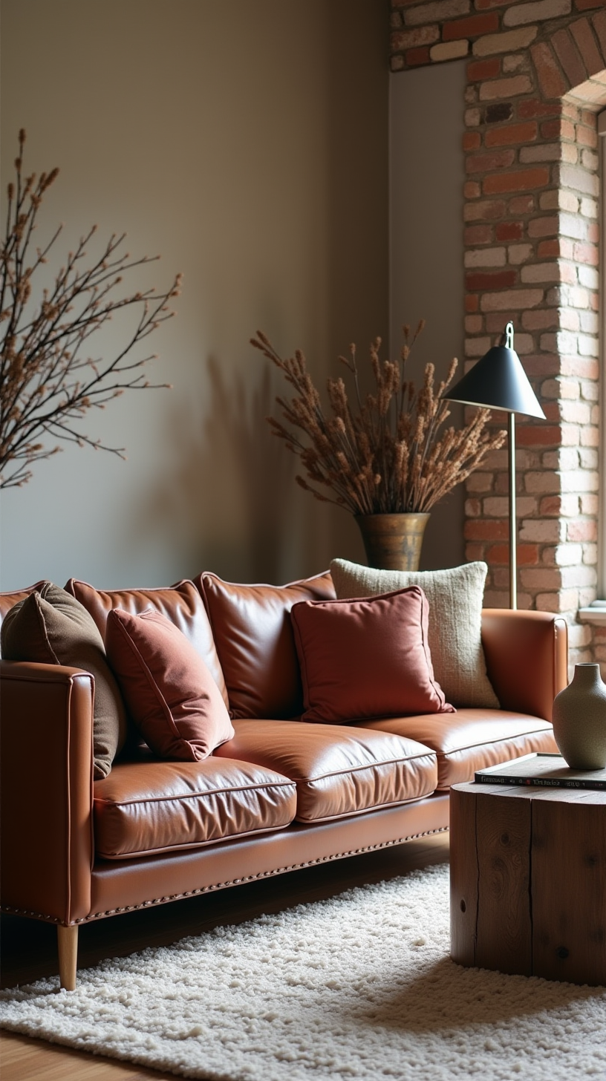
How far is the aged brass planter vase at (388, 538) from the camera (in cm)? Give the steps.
Edge pixels: (356, 517), (429, 517)
Physical span ≈ 28.6 cm
Span in the image = 429 - 356 = 73 px
Focal length ≈ 1290 px
Distance from the camera = focal length · physical span / span in the image = 1290 · 28.6 / 73 = 505.4 cm
